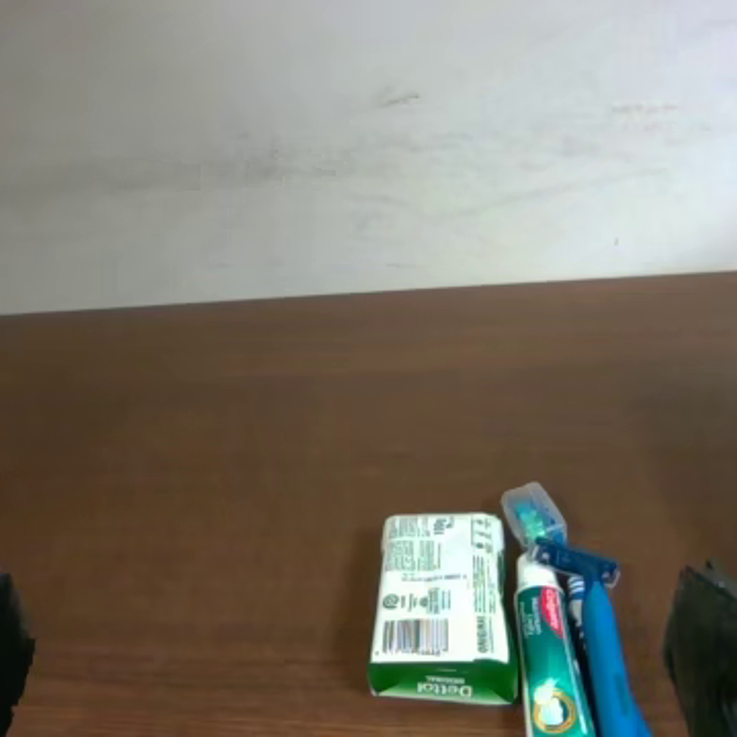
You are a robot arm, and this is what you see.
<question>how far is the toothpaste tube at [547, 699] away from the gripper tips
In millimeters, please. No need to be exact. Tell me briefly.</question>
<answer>186 millimetres in a straight line.</answer>
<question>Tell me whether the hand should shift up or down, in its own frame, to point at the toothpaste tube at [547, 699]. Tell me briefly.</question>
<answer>You'd move down.</answer>
